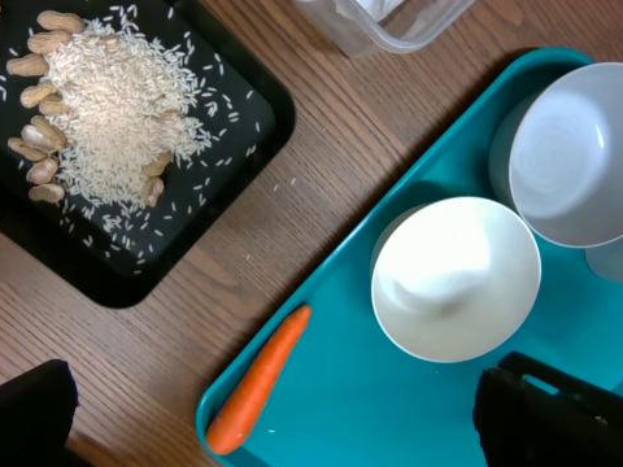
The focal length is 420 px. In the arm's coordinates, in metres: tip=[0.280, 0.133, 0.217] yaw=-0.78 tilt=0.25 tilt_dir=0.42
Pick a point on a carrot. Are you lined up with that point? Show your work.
Carrot: pixel (232, 423)
Going straight down, the gripper lands at: (247, 212)
Offset right in the picture ≈ -0.012 m
Offset up in the picture ≈ -0.158 m
Picture right, in the arm's axes = (cos(yaw), sin(yaw)) = (cos(-0.78), sin(-0.78)) = (0.711, -0.703)
Picture up, in the arm's axes = (-sin(yaw), cos(yaw)) = (0.703, 0.711)
Move = offset right × picture right + offset up × picture up = -0.012 × (0.711, -0.703) + (-0.158) × (0.703, 0.711) = (-0.120, -0.104) m
Goal = tip + move = (0.280, 0.133) + (-0.120, -0.104) = (0.160, 0.029) m
Distance to move = √((-0.120)² + (-0.104)²) = 0.159 m
Lined up (within 0.02 m)? 0.159 ≥ 0.02, so no
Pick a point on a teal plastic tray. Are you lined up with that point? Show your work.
Teal plastic tray: pixel (369, 407)
Going straight down, the gripper lands at: (247, 212)
Offset right in the picture ≈ 0.103 m
Offset up in the picture ≈ -0.170 m
Picture right, in the arm's axes = (cos(yaw), sin(yaw)) = (cos(-0.78), sin(-0.78)) = (0.711, -0.703)
Picture up, in the arm's axes = (-sin(yaw), cos(yaw)) = (0.703, 0.711)
Move = offset right × picture right + offset up × picture up = 0.103 × (0.711, -0.703) + (-0.170) × (0.703, 0.711) = (-0.046, -0.193) m
Goal = tip + move = (0.280, 0.133) + (-0.046, -0.193) = (0.234, -0.060) m
Distance to move = √((-0.046)² + (-0.193)²) = 0.198 m
Lined up (within 0.02 m)? 0.198 ≥ 0.02, so no
